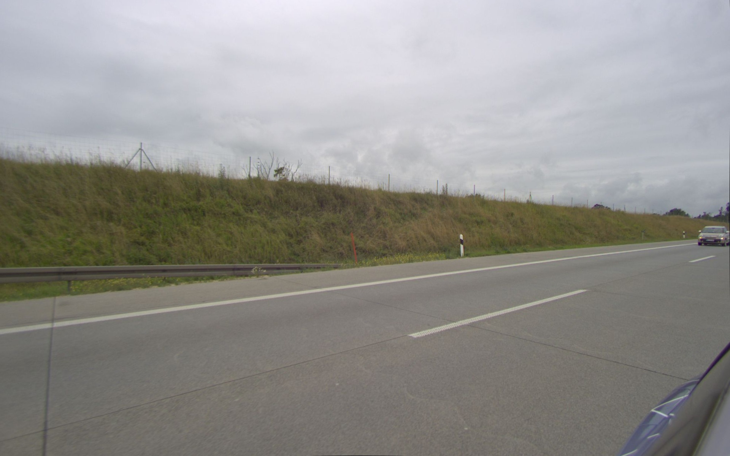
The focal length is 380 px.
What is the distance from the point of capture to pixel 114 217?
45.3 ft

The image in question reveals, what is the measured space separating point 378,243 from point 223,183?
8010mm

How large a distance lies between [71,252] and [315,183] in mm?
12085

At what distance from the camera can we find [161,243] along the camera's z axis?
44.1 ft

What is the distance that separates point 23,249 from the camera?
11.1 metres

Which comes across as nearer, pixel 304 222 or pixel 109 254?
pixel 109 254

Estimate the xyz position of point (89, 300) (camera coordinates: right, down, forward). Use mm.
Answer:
(-5364, 1474, 7486)

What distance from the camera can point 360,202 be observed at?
73.7ft

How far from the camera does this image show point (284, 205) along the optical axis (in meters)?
19.1

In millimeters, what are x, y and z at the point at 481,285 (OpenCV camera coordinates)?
(3020, 1476, 9392)

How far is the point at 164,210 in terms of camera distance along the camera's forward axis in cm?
1482

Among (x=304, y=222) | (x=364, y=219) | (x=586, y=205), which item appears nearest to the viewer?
(x=304, y=222)

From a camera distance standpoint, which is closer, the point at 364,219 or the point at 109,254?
the point at 109,254

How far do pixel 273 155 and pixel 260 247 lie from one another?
66.4ft

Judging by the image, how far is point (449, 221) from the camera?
2535cm

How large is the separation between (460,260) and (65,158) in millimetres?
16400

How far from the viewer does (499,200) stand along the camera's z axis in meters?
34.1

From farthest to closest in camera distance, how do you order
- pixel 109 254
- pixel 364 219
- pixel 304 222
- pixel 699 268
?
pixel 364 219
pixel 304 222
pixel 699 268
pixel 109 254

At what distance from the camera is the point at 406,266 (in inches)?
523

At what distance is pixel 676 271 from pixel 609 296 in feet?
23.1

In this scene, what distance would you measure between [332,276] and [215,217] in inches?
295

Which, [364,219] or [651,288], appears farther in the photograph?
[364,219]

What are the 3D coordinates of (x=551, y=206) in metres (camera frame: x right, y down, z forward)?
(20.22, -1.80, 39.95)
